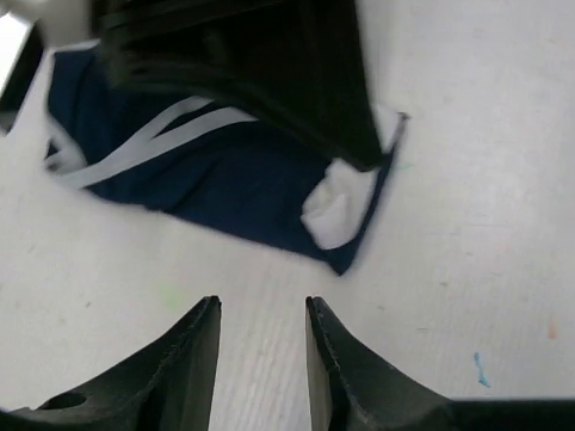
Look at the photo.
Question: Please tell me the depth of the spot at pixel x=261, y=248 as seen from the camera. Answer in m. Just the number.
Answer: 0.241

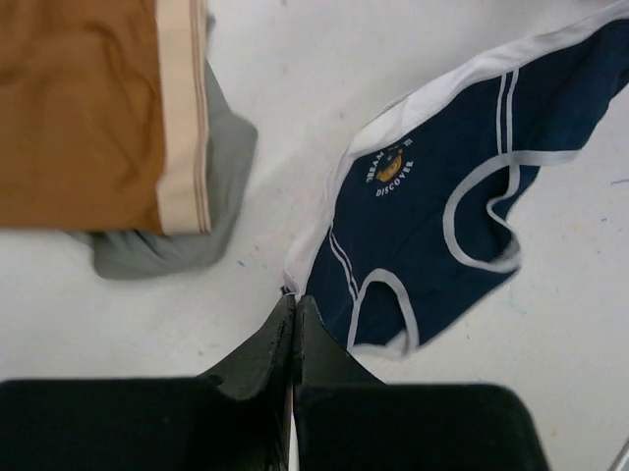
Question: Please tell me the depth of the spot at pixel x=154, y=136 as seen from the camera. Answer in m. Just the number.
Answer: 0.316

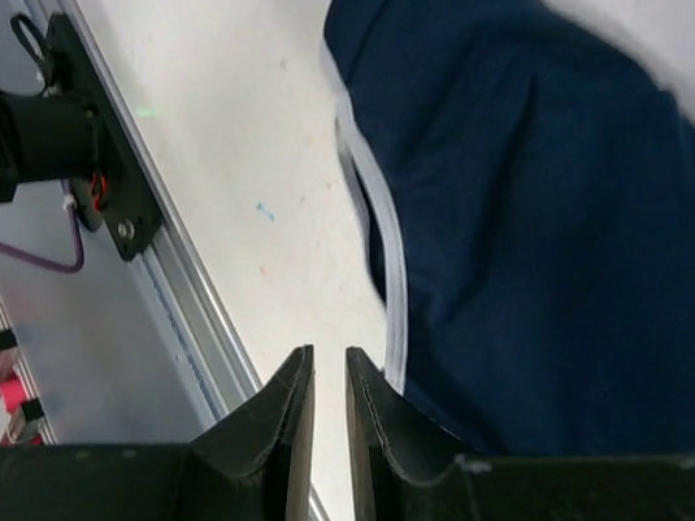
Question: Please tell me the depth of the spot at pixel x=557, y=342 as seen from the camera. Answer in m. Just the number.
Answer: 0.176

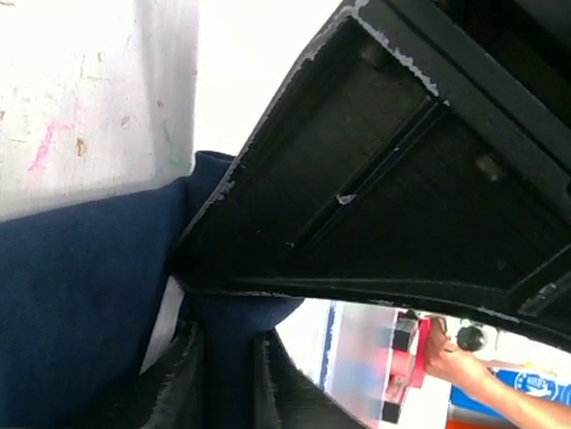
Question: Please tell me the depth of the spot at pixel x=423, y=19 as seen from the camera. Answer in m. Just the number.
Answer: 0.084

